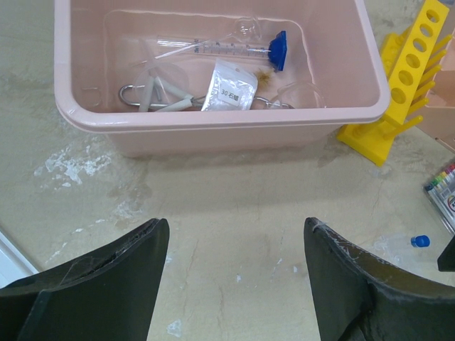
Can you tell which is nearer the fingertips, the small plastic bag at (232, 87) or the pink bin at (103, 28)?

the small plastic bag

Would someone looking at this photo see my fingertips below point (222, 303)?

no

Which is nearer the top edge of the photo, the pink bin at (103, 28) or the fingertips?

the pink bin at (103, 28)

